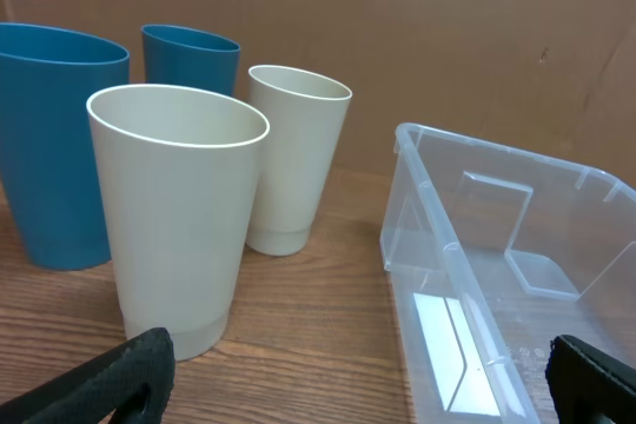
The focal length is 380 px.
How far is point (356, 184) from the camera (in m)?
0.576
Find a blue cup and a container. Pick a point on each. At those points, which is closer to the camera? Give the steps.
Blue cup: pixel (52, 65), depth ~ 22.1 cm
Container: pixel (531, 251), depth ~ 49.0 cm
Depths: 22.1 < 49.0
Closer to the camera: blue cup
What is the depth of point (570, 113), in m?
0.595
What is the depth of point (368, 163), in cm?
62.4
